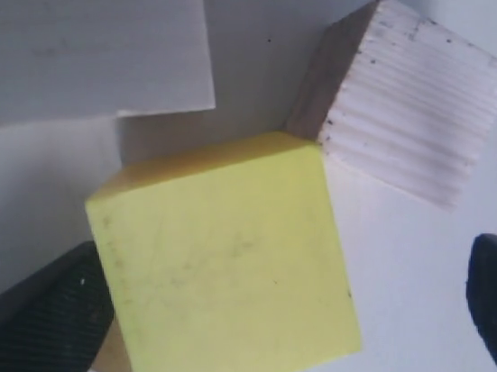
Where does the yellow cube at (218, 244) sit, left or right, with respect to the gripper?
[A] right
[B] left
[B]
